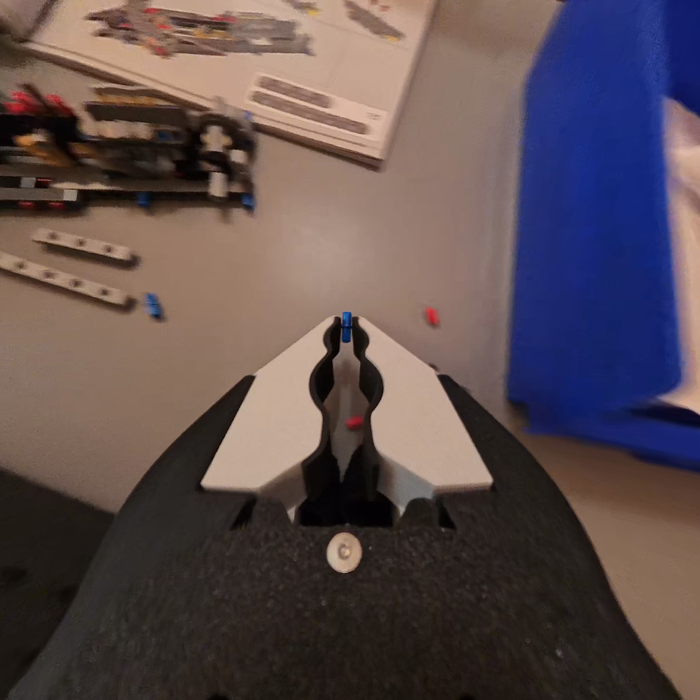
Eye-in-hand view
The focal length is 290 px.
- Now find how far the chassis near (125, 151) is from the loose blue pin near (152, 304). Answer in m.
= 0.096
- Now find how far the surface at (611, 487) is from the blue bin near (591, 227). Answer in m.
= 0.153
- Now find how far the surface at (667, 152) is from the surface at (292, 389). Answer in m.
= 0.147
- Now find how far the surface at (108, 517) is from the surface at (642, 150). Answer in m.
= 0.276
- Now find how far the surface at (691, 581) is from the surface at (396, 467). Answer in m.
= 0.234
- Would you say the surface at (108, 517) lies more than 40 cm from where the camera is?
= No
